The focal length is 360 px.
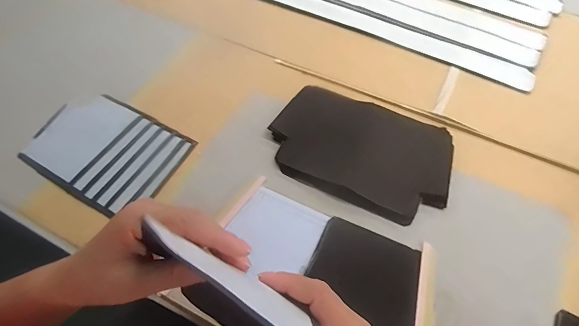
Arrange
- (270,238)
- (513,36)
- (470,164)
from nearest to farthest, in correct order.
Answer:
(270,238), (470,164), (513,36)

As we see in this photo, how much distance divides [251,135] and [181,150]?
0.116 m

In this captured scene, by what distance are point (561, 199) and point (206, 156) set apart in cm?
55.1

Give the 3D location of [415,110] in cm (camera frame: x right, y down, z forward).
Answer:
(22.1, -9.2, 63.4)

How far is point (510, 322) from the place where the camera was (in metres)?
0.455

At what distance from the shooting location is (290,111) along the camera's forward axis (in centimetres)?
62.2

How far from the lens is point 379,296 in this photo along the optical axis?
0.473 m

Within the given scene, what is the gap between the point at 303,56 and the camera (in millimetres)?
852

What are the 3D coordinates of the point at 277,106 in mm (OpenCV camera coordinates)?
(-21, -97, 622)

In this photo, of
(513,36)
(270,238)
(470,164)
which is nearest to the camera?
(270,238)

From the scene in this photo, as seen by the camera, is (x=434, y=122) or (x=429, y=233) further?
(x=434, y=122)

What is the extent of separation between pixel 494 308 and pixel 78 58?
3.516ft

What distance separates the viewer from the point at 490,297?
1.546 ft

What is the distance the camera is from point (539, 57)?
2.289ft

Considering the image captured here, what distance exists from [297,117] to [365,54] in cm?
29.2

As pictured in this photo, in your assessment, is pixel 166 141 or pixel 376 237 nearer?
pixel 376 237

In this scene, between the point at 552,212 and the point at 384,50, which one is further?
the point at 384,50

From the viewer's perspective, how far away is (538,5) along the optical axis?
782mm

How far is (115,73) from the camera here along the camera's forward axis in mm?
1002

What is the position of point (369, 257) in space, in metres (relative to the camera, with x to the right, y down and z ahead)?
(0.112, 0.132, 0.501)

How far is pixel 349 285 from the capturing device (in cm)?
48.0

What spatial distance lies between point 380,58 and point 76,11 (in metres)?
0.751

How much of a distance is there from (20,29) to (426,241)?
3.363ft
